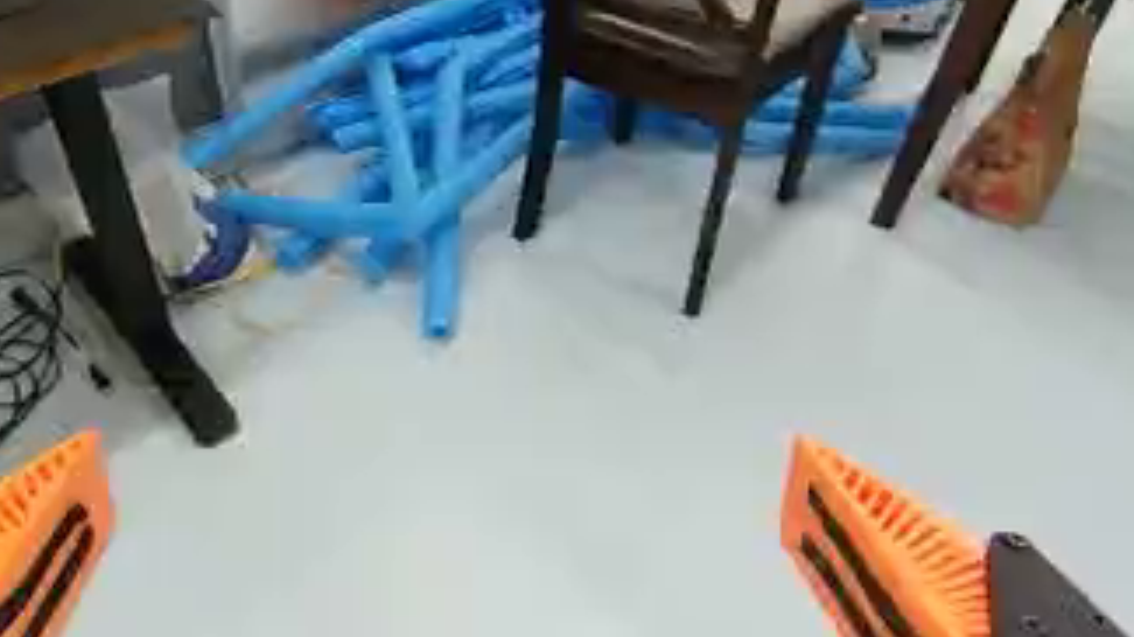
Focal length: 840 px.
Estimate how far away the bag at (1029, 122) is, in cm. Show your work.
Physical size: about 43.8 cm
Endpoints: (984, 214), (1086, 11)
Size in pixels = sqrt((1086 - 984)^2 + (214 - 11)^2) = 227 px
Distance from the camera = focal length * physical size / size in pixels = 840 * 43.8 / 227 = 162.1 cm
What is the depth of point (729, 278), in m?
1.540
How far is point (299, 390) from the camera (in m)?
1.329
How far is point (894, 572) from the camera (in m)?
0.137
